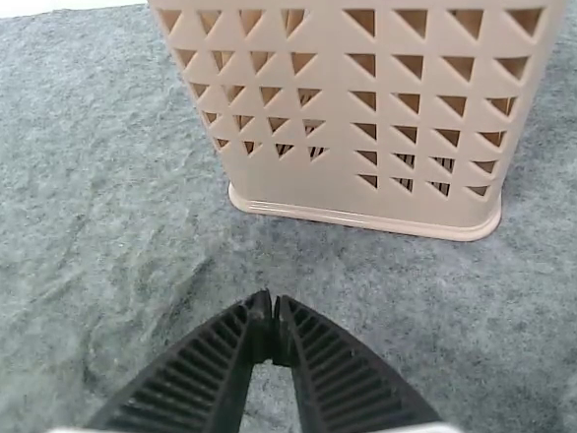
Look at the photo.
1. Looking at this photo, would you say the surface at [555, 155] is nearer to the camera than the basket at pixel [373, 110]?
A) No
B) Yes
A
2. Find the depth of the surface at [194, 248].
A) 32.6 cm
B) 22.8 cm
B
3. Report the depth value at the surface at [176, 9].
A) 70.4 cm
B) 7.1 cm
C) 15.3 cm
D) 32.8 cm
C
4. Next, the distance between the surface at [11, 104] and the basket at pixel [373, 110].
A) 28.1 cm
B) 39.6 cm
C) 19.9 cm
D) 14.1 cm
A
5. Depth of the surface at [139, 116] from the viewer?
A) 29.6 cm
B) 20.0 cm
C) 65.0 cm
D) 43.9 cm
A
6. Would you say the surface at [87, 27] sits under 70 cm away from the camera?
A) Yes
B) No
A
